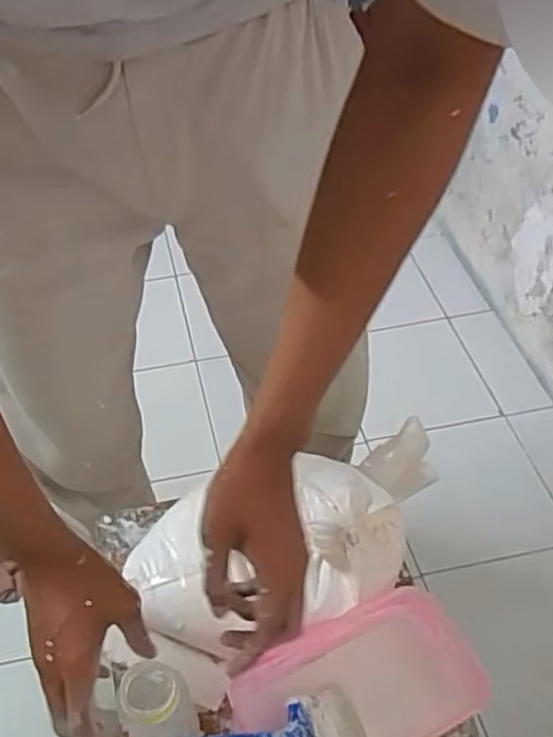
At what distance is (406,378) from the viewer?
1.563 meters

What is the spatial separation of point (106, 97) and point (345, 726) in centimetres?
50.7

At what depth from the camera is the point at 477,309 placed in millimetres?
1643

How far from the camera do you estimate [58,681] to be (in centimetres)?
45.0

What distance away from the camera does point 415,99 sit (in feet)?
1.171

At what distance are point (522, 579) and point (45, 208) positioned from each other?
40.79 inches

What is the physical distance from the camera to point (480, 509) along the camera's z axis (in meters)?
1.339

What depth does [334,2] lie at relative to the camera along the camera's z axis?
517 millimetres

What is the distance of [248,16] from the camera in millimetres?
478

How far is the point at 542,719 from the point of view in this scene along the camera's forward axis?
103.5 cm

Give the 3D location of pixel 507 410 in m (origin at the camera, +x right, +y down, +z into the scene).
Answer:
(0.490, 0.094, 1.474)

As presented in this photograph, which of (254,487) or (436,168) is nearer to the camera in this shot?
(436,168)

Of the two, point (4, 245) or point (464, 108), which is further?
point (4, 245)

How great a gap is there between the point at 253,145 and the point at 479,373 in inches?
44.32

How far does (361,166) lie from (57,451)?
449mm

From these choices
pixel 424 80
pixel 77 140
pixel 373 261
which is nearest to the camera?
pixel 424 80

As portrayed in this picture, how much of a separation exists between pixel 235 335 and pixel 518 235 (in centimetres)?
96.9

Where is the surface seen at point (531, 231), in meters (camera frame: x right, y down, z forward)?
(0.526, -0.278, 1.469)

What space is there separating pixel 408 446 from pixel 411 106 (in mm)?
407

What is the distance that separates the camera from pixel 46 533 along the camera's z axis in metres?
0.447

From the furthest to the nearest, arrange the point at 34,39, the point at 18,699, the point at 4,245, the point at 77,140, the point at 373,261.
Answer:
the point at 18,699 → the point at 4,245 → the point at 77,140 → the point at 34,39 → the point at 373,261

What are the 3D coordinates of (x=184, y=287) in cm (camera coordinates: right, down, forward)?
(-22.1, -18.7, 159.2)

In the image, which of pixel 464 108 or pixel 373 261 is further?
pixel 373 261
